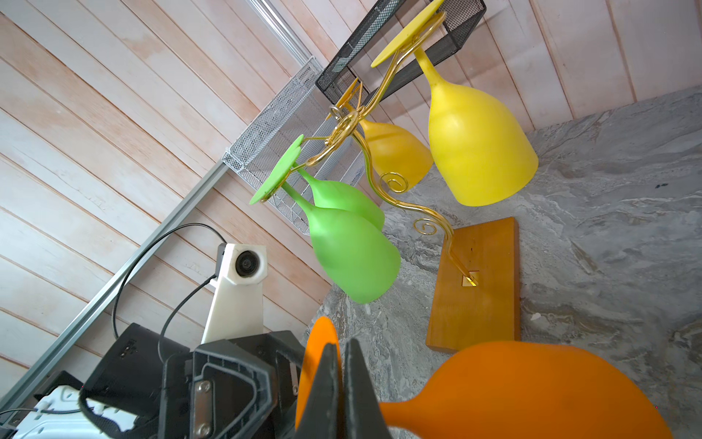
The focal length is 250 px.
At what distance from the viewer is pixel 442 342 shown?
367mm

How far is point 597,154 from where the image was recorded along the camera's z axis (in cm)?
39.0

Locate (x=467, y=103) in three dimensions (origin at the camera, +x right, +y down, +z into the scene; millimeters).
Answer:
(116, -93, 217)

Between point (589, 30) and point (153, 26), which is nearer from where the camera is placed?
point (589, 30)

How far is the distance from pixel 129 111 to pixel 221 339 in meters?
0.648

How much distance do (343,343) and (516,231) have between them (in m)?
0.397

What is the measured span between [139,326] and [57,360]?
0.521 m

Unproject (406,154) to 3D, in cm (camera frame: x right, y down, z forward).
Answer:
(10.5, -8.8, 37.3)

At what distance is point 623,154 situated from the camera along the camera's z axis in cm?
36.0

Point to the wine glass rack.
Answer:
(372,173)

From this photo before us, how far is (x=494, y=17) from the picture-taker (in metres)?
0.450

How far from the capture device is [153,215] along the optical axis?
592mm

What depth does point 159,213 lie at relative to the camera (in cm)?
59.7

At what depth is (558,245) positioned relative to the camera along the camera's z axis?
351mm

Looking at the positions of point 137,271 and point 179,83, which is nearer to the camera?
point 137,271

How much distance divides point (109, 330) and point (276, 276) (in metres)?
0.385

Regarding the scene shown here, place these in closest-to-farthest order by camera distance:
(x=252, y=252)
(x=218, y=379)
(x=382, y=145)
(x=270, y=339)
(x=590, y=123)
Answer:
1. (x=218, y=379)
2. (x=270, y=339)
3. (x=252, y=252)
4. (x=382, y=145)
5. (x=590, y=123)

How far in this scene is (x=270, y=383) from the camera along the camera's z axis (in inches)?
5.18
